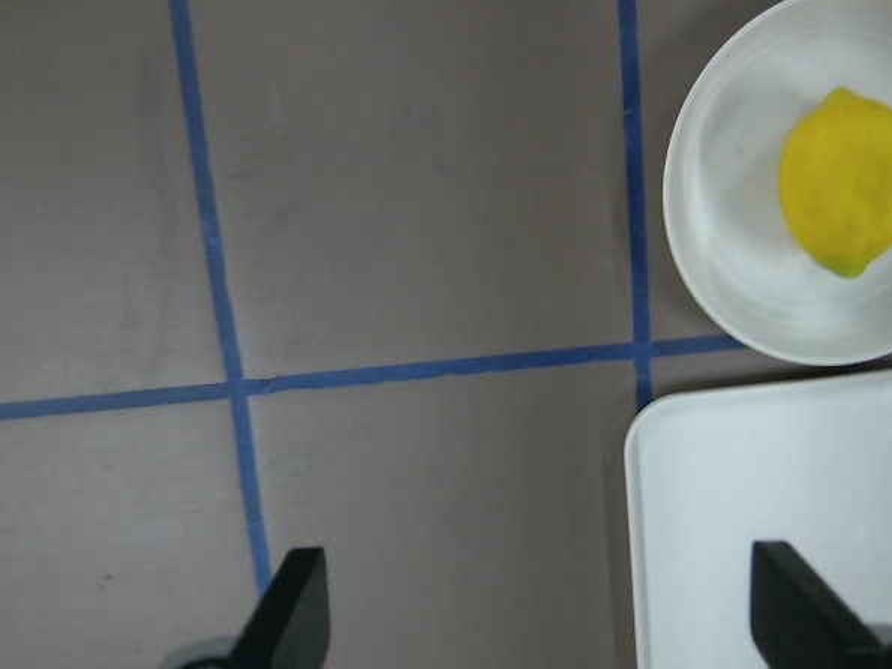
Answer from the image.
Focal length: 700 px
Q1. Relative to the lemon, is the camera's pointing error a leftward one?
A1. Yes.

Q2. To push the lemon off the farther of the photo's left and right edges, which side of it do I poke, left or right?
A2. Right.

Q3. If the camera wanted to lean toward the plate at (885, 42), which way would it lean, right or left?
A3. Right.

